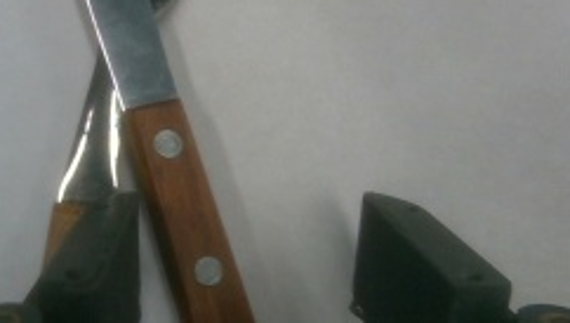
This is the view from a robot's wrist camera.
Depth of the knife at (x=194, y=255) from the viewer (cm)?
9
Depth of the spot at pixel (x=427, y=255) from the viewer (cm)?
8
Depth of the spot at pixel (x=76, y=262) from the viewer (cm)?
7
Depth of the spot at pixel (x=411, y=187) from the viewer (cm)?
12
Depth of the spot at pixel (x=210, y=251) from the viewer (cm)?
9
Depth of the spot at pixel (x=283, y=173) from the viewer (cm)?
12
